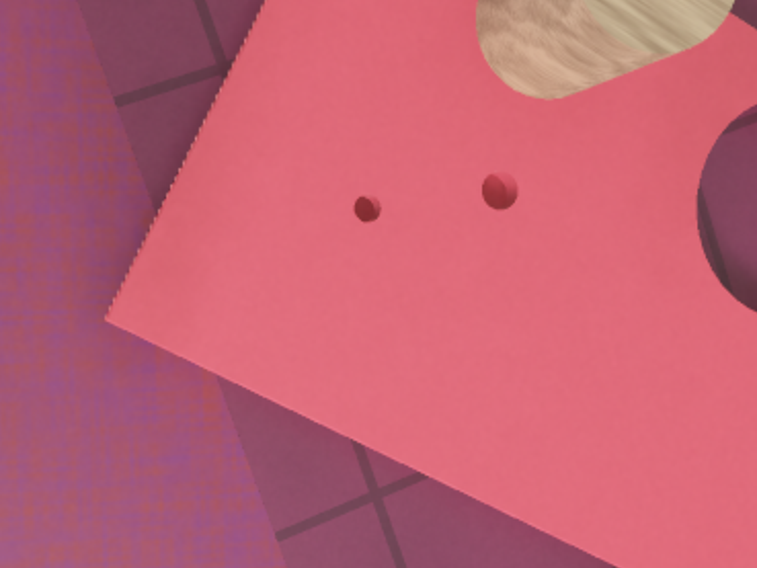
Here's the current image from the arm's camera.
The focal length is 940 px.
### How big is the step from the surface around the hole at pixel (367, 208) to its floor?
0.2 in

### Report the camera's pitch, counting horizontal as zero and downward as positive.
73°

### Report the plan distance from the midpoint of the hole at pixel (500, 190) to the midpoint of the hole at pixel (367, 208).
1.2 in

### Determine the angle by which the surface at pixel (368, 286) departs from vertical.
90°

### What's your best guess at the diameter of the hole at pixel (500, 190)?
0.3 in

